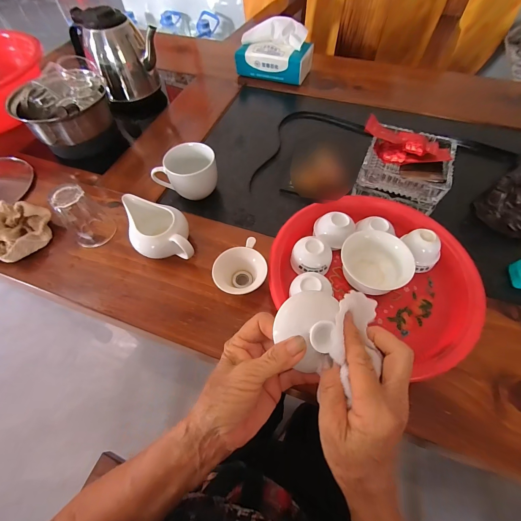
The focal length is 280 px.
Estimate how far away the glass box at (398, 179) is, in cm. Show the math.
Endpoints: (364, 156), (452, 181)
Actual size ≈ 14.5 cm
Apparent size = sqrt((452 - 364)^2 + (181 - 156)^2) = 91 px
Distance from the camera = focal length * actual size / apparent size = 280 * 14.5 / 91 = 44.6 cm
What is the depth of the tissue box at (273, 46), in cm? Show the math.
Endpoints: (234, 53), (313, 52)
Actual size ≈ 17.4 cm
Apparent size = sqrt((313 - 234)^2 + (53 - 52)^2) = 79 px
Distance from the camera = focal length * actual size / apparent size = 280 * 17.4 / 79 = 61.7 cm
